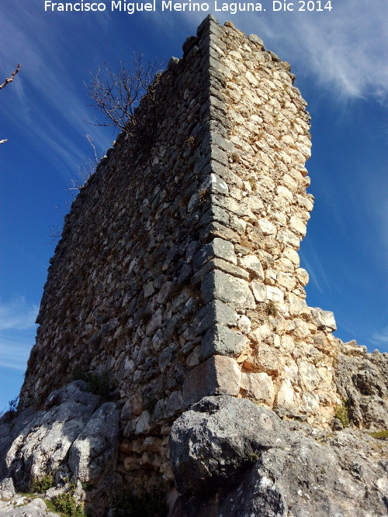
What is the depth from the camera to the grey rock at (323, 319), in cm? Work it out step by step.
Opposite edges: (310, 307), (336, 330)
Real size parallel to the image plane ≈ 30.7 cm
Size in the image = √((336 - 310)² + (330 - 307)²) = 35 px
Focal length ≈ 430 px
Depth = focal length · real size / size in the image = 430 · 30.7 / 35 = 377.2 cm
